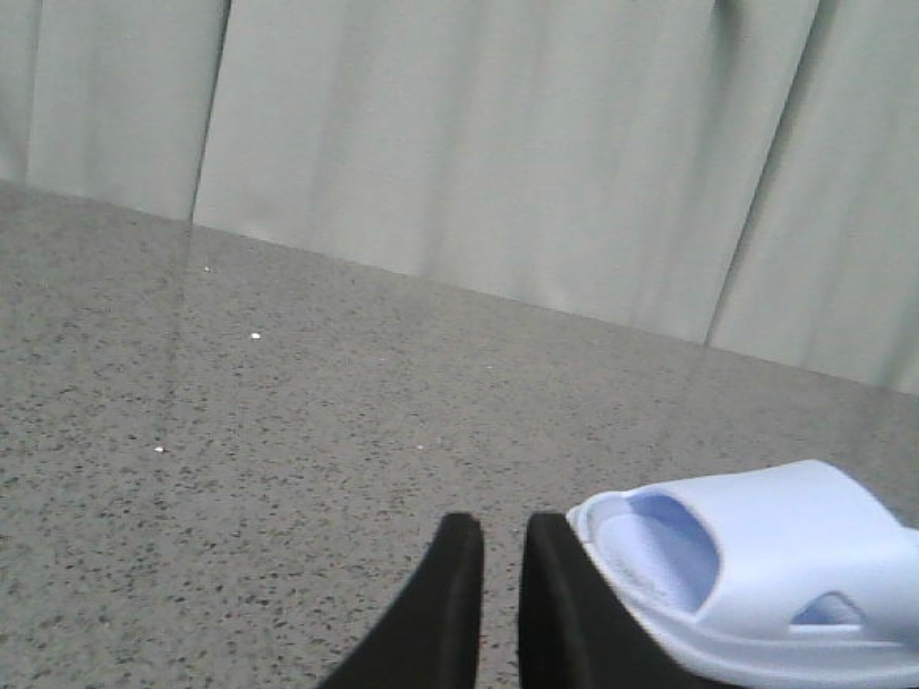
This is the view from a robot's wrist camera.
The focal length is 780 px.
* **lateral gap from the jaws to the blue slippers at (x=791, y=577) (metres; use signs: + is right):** +0.103
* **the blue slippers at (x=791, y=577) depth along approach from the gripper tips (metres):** 0.134
